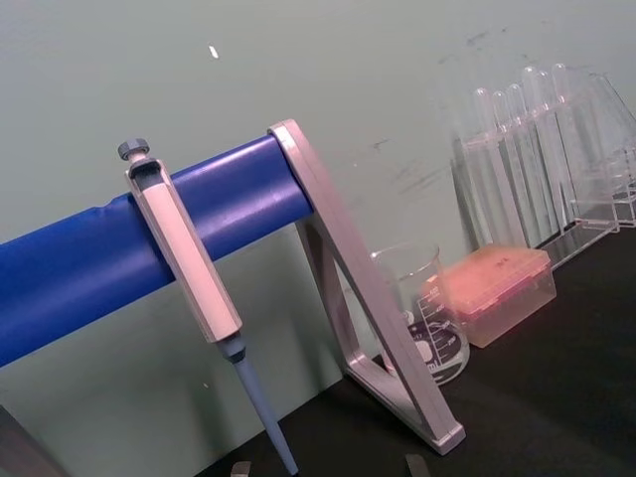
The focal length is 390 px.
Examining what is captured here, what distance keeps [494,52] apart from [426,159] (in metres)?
0.193

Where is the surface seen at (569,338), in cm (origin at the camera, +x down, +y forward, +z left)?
(10.6, 38.7, -24.9)

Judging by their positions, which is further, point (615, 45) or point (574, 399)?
point (615, 45)

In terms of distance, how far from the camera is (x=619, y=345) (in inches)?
14.02

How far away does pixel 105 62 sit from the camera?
36.7 centimetres

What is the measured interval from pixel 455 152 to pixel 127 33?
0.415 meters

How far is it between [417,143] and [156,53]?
12.75 inches

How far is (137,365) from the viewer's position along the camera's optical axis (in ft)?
1.287

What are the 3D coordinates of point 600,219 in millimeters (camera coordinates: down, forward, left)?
(-19, 556, -403)

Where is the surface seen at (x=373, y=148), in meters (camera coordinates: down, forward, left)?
(-0.105, 0.488, -0.067)

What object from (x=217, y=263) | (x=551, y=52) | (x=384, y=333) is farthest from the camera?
(x=551, y=52)

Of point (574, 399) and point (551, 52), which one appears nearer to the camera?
point (574, 399)

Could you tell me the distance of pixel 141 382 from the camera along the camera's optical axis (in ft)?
1.297

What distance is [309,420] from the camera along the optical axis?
43.1 centimetres

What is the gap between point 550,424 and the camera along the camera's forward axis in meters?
0.311

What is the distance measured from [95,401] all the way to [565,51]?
2.596 ft

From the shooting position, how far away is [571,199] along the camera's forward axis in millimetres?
577

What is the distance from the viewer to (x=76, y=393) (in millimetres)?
374

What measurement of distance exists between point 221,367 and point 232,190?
242 millimetres

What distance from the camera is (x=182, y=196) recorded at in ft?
0.849

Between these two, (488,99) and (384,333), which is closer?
(384,333)

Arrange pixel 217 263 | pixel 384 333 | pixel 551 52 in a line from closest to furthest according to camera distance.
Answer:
pixel 384 333 < pixel 217 263 < pixel 551 52

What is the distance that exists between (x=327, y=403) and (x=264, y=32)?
420 mm
